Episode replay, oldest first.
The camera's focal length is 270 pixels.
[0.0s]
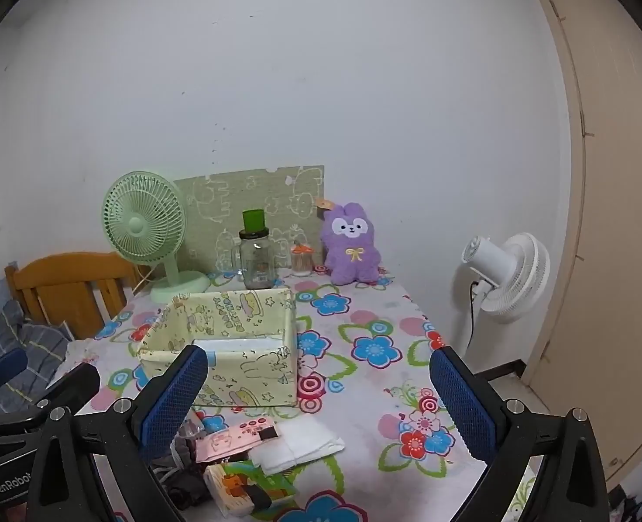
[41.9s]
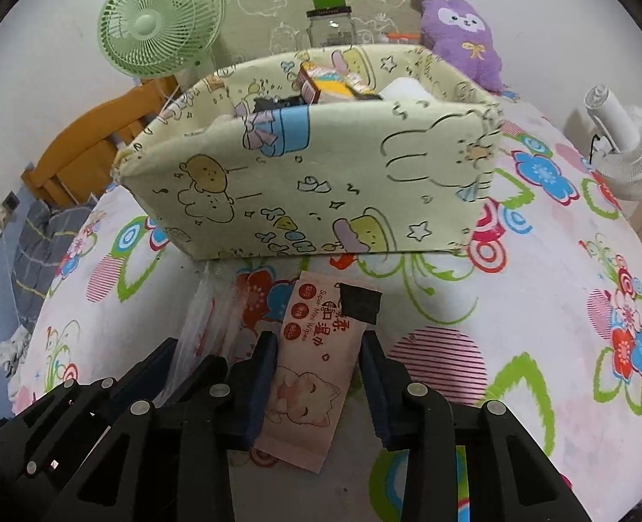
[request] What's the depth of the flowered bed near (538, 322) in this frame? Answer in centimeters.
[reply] The camera sees the flowered bed near (538, 322) at a depth of 11.8cm.
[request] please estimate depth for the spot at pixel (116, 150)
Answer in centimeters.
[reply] The z-distance from the camera to the spot at pixel (116, 150) is 59.6cm.
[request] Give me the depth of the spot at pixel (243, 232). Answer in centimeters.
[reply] From the lens, the spot at pixel (243, 232) is about 14.5cm away.
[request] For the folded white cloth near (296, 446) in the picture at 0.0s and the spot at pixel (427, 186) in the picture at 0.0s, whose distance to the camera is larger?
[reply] In terms of distance to the camera, between the folded white cloth near (296, 446) in the picture at 0.0s and the spot at pixel (427, 186) in the picture at 0.0s the larger belongs to the spot at pixel (427, 186) in the picture at 0.0s.
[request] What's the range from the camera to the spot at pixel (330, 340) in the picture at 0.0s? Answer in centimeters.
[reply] The scene depth at the spot at pixel (330, 340) in the picture at 0.0s is 43.9cm.
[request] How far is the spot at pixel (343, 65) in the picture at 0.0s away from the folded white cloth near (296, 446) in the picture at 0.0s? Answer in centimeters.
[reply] The real-world distance between the spot at pixel (343, 65) in the picture at 0.0s and the folded white cloth near (296, 446) in the picture at 0.0s is approximately 81.8cm.
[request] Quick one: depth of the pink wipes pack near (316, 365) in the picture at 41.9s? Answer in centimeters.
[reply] The z-distance from the camera to the pink wipes pack near (316, 365) in the picture at 41.9s is 11.2cm.
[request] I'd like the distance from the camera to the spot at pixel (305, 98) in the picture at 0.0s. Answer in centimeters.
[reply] By my estimate, the spot at pixel (305, 98) in the picture at 0.0s is 62.5cm from the camera.
